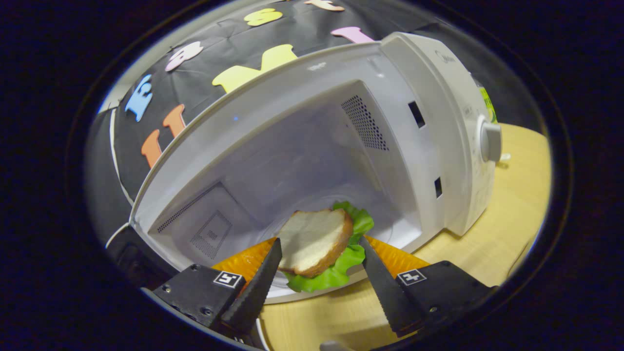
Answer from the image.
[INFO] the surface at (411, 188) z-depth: 5 inches
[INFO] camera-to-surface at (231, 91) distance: 3 inches
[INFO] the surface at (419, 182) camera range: 4 inches
